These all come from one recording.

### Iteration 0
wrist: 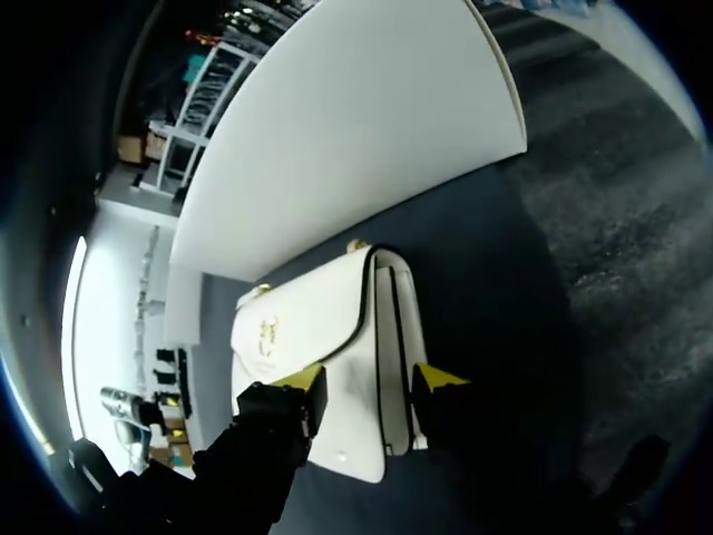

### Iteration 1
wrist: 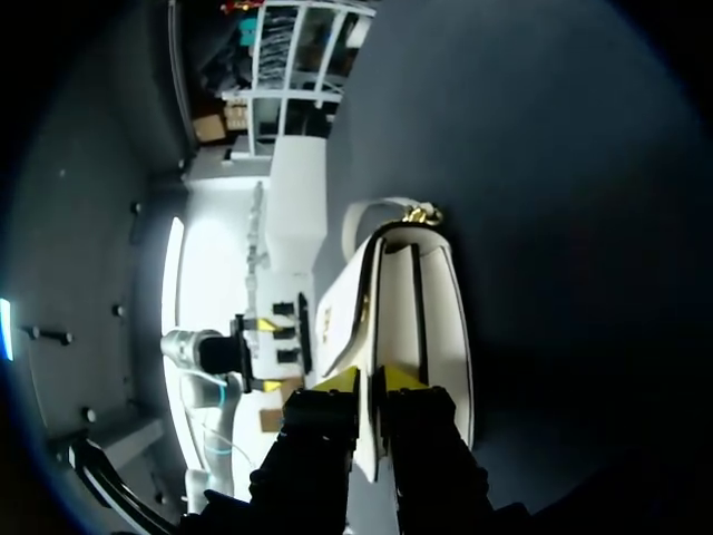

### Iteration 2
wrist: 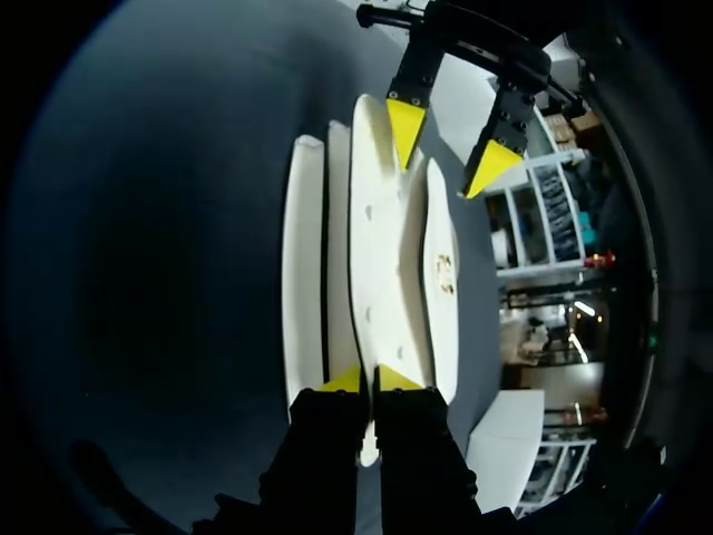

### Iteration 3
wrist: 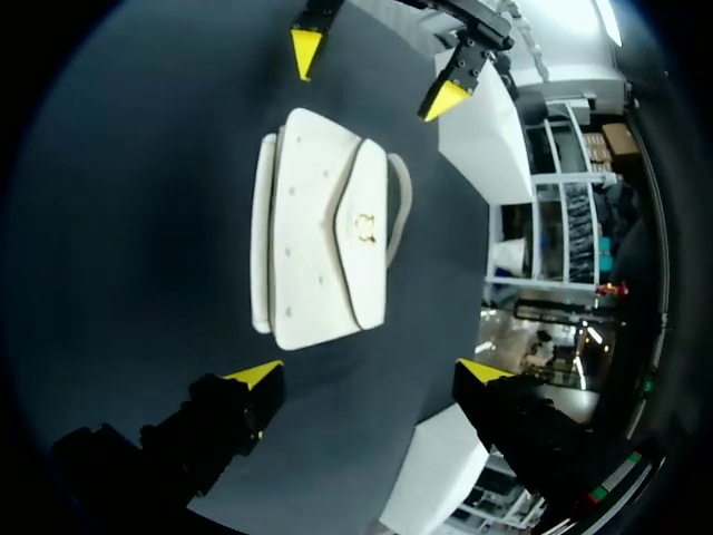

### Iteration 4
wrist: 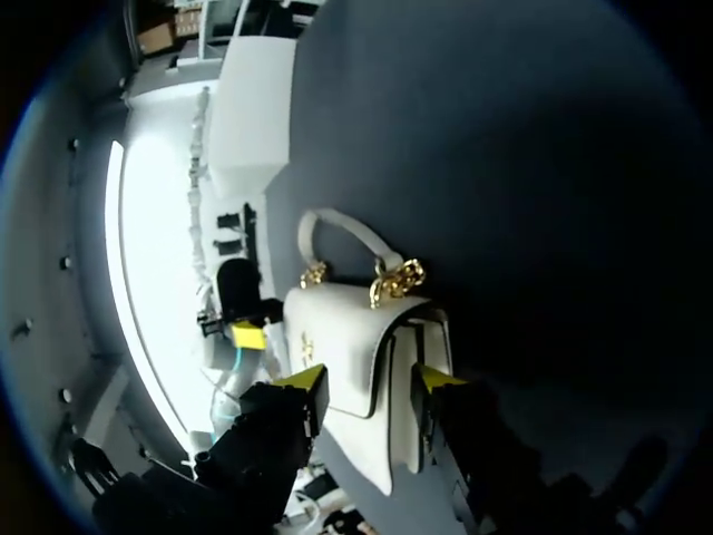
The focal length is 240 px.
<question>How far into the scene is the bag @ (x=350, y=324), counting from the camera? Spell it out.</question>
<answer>Thirteen centimetres.</answer>
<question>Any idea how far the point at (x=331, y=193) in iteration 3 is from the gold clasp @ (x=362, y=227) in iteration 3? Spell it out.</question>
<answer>Four centimetres.</answer>
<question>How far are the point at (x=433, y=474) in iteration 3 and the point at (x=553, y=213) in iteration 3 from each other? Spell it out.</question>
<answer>Two hundred eighty-nine centimetres.</answer>
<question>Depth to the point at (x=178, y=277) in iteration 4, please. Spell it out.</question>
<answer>One hundred fifty-one centimetres.</answer>
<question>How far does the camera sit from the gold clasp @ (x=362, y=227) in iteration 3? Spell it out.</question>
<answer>Twenty-one centimetres.</answer>
